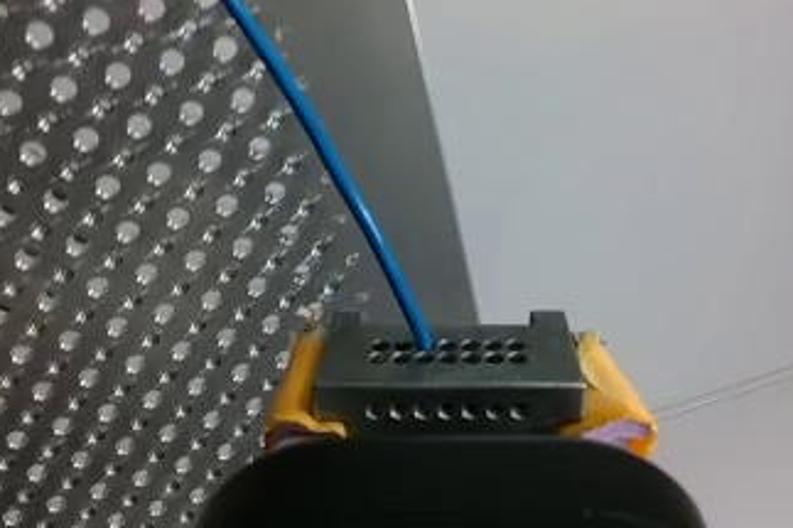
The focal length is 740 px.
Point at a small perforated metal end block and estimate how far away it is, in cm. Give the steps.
Pixel: (494, 384)
Opposite edges: (317, 375), (580, 372)
Size in pixels = √((580 - 317)² + (375 - 372)²) = 263 px
Physical size ≈ 4.0 cm
Distance from the camera = focal length · physical size / size in pixels = 740 · 4.0 / 263 = 11.3 cm
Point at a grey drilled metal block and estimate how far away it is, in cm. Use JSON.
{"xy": [133, 234], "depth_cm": 30.0}
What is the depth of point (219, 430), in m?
0.347
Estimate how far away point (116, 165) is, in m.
0.286
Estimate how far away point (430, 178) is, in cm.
31.8
